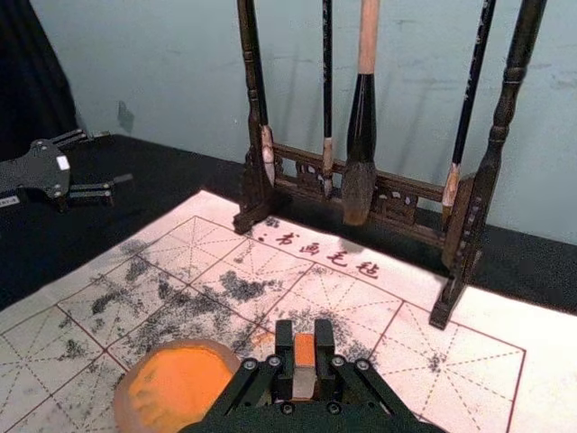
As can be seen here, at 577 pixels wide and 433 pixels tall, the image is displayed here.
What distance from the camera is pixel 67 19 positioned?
721 millimetres

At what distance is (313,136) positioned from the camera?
0.51 m

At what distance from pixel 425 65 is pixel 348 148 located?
159 mm

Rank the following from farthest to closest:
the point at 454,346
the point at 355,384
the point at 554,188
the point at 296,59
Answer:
the point at 296,59 > the point at 554,188 > the point at 454,346 > the point at 355,384

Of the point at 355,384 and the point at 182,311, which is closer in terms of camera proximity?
the point at 355,384

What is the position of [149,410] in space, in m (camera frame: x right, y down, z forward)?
(-0.099, 0.140, 0.254)

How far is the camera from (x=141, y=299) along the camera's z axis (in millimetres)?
370

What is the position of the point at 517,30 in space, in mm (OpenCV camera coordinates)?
(142, -115, 217)

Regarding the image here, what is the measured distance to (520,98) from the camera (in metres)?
0.34

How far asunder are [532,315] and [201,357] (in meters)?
0.28

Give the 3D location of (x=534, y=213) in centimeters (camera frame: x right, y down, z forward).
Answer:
(27.1, -0.4, 38.5)

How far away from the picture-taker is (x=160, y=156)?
0.68 m

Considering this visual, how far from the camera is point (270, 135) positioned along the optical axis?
1.293ft

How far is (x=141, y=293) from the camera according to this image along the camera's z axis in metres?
0.38

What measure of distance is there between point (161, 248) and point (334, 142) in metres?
0.27

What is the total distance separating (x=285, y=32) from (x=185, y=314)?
36.7 centimetres

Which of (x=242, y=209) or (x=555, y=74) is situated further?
(x=242, y=209)

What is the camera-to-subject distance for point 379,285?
0.35 metres

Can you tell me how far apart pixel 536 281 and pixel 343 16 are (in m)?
0.35

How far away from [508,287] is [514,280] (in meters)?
0.01

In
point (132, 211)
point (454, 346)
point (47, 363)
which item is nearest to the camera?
point (454, 346)

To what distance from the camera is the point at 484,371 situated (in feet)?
0.89

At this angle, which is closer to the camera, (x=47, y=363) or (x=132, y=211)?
(x=47, y=363)
